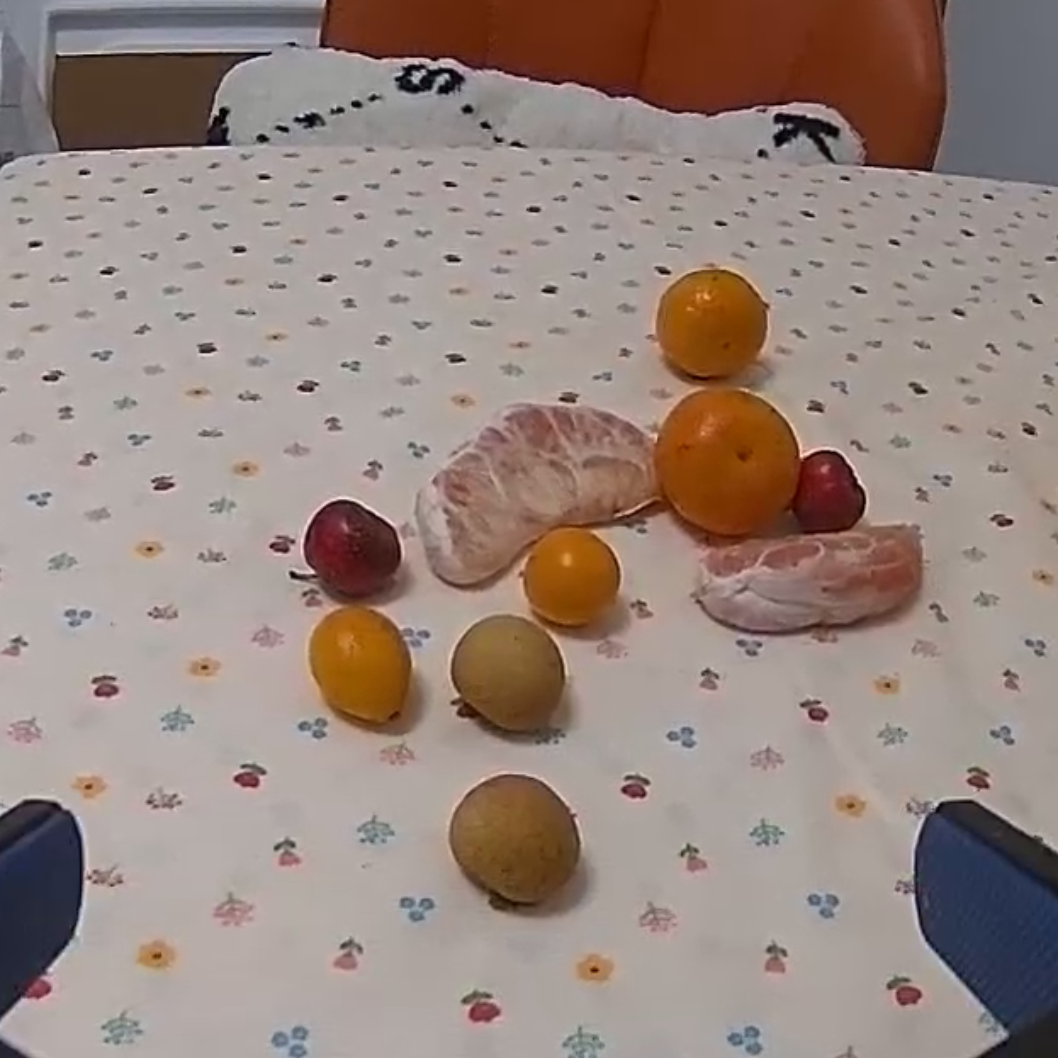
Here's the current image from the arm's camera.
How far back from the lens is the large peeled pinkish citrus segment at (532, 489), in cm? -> 36.4
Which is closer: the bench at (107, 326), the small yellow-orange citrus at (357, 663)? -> small yellow-orange citrus
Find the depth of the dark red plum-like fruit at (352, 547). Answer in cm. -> 32.6
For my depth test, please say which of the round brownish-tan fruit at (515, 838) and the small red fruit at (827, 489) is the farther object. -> small red fruit
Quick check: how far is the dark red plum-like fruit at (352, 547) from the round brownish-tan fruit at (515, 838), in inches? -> 4.1
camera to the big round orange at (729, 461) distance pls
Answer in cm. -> 35.5
